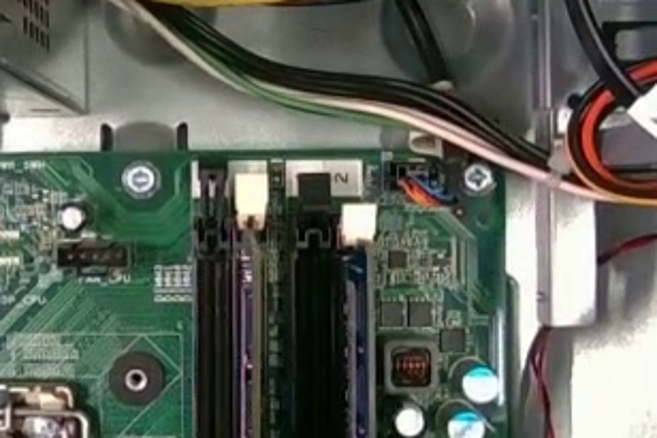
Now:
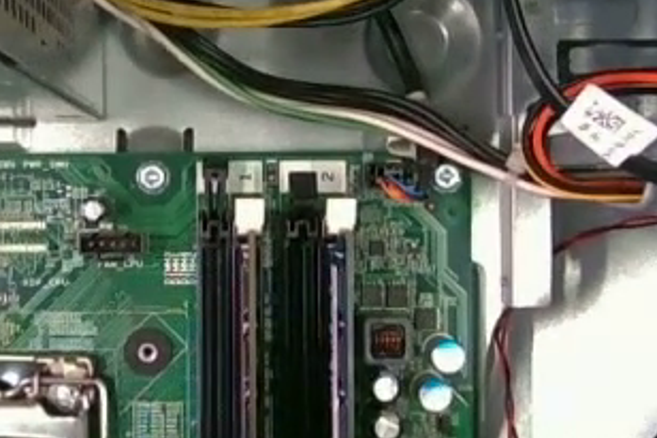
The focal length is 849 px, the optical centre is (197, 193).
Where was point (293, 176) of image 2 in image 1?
[302, 177]
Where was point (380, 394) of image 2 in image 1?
[403, 428]
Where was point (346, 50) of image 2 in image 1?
[361, 34]
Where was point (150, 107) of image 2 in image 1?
[139, 101]
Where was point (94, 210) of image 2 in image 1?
[74, 217]
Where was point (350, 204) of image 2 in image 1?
[369, 209]
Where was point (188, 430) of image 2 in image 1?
out of view
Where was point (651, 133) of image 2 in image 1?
out of view
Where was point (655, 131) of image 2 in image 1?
out of view
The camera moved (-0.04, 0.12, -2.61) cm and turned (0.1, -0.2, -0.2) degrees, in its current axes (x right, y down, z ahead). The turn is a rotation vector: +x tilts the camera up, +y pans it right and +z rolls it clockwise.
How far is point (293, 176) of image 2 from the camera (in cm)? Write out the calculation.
Match in image 1: (302, 177)
Lens distortion: small
With the camera's turn undone = (302, 177) rotated by (-0.1, 0.2, 0.2) degrees = (305, 179)
Shift in x = 305 - 293 = 12 px
Pixels from centre = 305 - 197 = 108 px
Depth = (focal length * move right - pixels from centre * move ahead) / shift = (849 * (-0.04) - 108 * (-2.61)) / 12 = (-33.96 - (-281.88)) / 12 = 247.92 / 12 = 20.7 cm
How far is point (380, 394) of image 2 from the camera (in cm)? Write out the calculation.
Match in image 1: (403, 428)
Lens distortion: small
With the camera's turn undone = (403, 428) rotated by (-0.1, 0.2, 0.2) degrees = (405, 431)
Shift in y = 431 - 394 = 37 px
Pixels from centre = 431 - 193 = 238 px
Depth = (focal length * move down - pixels from centre * move ahead) / shift = (849 * 0.12 - 238 * (-2.61)) / 37 = (101.88 - (-621.18)) / 37 = 723.06 / 37 = 19.5 cm
